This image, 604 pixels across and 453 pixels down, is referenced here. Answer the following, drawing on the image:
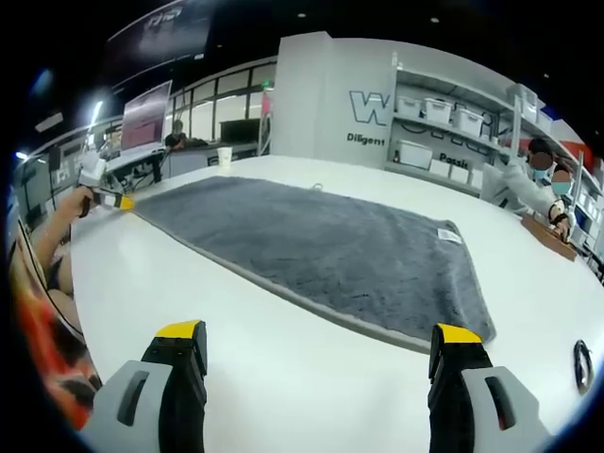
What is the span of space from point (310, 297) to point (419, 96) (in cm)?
283.3

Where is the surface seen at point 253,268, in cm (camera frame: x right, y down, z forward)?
(-6.7, 3.8, 21.6)

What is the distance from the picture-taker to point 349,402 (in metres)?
0.100

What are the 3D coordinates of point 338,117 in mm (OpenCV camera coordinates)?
(355, -1624, 2399)

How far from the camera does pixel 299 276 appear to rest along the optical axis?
0.208 metres

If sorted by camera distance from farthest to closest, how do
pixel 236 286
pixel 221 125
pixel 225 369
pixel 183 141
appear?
pixel 221 125
pixel 183 141
pixel 236 286
pixel 225 369

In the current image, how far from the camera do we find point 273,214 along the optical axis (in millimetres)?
342

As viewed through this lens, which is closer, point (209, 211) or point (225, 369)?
point (225, 369)

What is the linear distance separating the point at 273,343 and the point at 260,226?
0.191m

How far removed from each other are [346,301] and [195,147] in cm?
275.6

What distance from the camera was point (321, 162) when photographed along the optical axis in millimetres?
1004

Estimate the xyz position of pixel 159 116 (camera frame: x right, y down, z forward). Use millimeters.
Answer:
(-507, -394, 426)

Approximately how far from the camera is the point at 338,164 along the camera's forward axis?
997mm

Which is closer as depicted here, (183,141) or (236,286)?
(236,286)

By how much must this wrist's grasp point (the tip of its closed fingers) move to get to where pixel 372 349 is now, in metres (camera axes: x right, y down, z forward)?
(0.038, 0.039, 0.013)

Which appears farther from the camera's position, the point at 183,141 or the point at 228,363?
the point at 183,141

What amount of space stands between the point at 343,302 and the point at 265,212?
0.736ft

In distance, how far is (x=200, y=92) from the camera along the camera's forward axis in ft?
11.522

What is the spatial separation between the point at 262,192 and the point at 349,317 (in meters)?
0.357

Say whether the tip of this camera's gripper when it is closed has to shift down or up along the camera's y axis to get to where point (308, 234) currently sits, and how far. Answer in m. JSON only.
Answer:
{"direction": "up", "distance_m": 0.056}

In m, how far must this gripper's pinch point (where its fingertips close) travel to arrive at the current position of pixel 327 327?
0.041

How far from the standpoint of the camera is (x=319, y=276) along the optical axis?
0.211 meters

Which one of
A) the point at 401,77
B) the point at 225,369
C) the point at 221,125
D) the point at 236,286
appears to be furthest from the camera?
the point at 221,125

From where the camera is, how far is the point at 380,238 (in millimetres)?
296

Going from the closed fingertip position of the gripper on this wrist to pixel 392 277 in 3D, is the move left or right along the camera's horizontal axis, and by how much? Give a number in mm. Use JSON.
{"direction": "right", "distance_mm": 80}

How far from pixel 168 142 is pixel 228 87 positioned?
202.3 cm

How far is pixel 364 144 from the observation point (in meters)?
2.463
